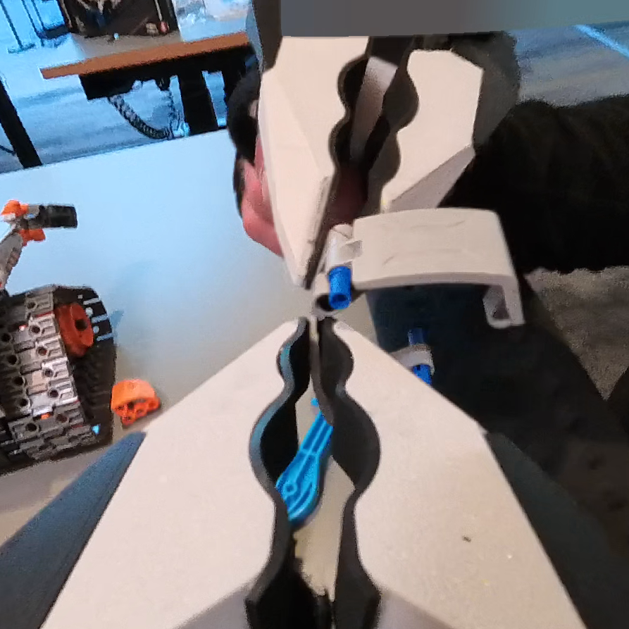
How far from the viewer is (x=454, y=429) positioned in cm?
9.3

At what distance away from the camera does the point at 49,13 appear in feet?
16.496

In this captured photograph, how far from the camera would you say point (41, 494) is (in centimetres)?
30.0

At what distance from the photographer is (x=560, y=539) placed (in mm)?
72

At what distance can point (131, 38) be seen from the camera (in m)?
1.721

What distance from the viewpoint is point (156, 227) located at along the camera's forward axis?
0.536m
